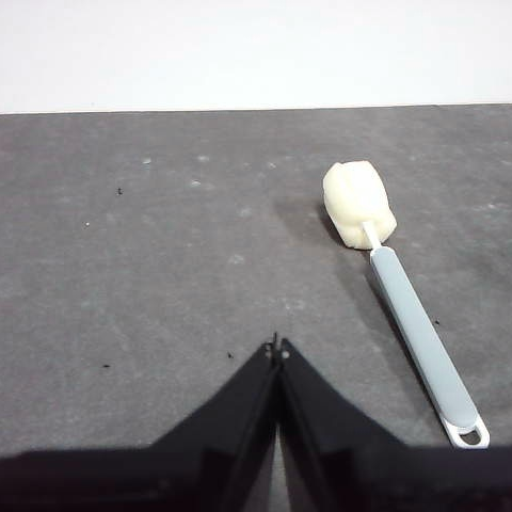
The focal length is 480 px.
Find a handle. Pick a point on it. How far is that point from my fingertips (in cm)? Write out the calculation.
Where the fingertips would meet: at (276, 354), depth ~ 13.3 cm
Handle: at (457, 411), depth ~ 25.7 cm
Forward = object depth - fingertip depth = 25.7 - 13.3 = 12.4 cm
Right of the fingertips ~ 9.5 cm
Down from the fingertips ~ 5.5 cm
Total distance = sqrt(forward**2 + right**2 + down**2) = sqrt(12.4**2 + 9.5**2 + 5.5**2) = 16.6 cm
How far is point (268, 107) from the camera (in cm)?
75.6
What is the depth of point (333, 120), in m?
0.737
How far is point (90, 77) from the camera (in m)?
0.671
